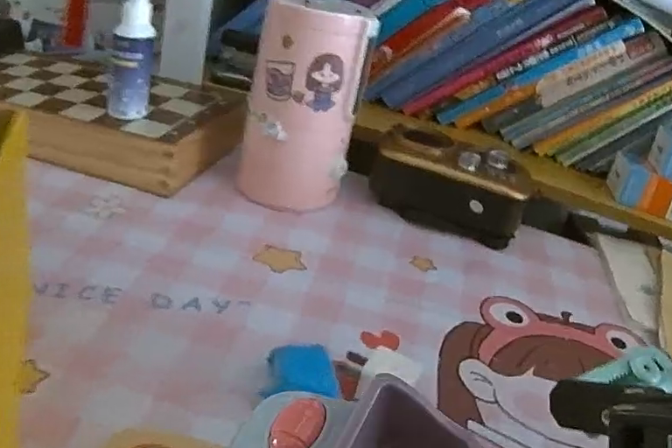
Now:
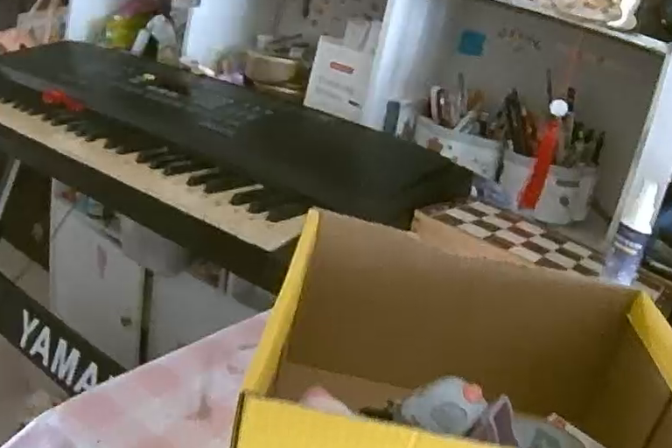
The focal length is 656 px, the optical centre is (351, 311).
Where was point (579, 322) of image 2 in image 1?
out of view
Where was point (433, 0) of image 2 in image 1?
out of view
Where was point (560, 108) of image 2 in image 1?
out of view
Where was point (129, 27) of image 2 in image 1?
out of view
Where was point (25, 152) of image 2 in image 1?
out of view
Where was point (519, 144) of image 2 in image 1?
out of view
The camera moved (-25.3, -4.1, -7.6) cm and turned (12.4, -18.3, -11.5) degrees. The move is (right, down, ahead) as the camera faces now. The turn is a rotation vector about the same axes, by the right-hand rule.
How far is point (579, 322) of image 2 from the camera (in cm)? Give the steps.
Match in image 1: out of view, so can't triangulate
Depth by eye ≈ 43.1 cm
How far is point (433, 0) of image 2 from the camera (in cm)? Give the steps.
Match in image 1: out of view, so can't triangulate
Depth by eye ≈ 92.6 cm
